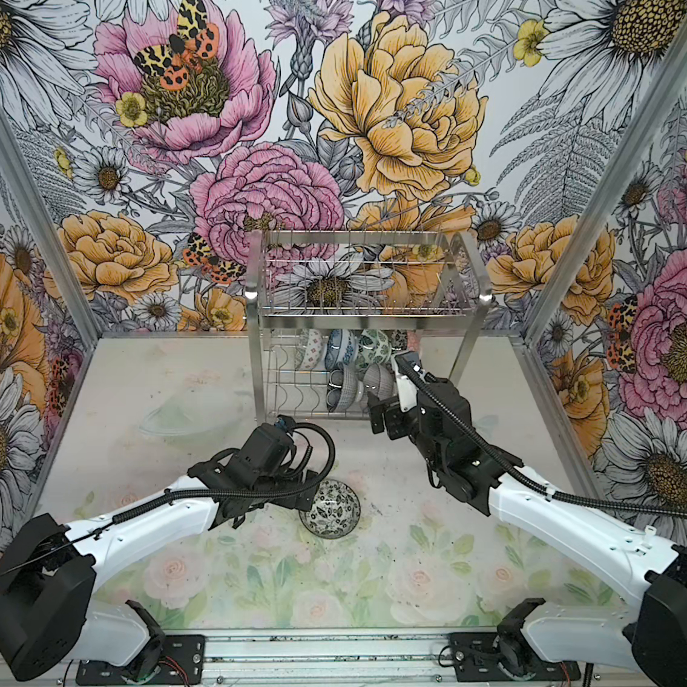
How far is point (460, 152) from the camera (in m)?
0.913
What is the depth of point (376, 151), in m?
0.908
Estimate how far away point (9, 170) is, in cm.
88.0
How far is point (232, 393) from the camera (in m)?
1.100
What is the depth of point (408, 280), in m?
1.151
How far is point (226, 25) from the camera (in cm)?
75.4
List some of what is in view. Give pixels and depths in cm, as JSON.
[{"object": "pale green geometric bowl", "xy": [310, 338], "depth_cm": 103.9}, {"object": "dark blue floral bowl", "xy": [334, 377], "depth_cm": 106.1}, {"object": "green leaf pattern bowl", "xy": [376, 347], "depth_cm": 104.5}, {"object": "blue rose pattern bowl", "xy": [334, 341], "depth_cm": 114.0}]
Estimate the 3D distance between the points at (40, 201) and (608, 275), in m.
1.209
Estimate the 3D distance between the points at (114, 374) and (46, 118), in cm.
55.2
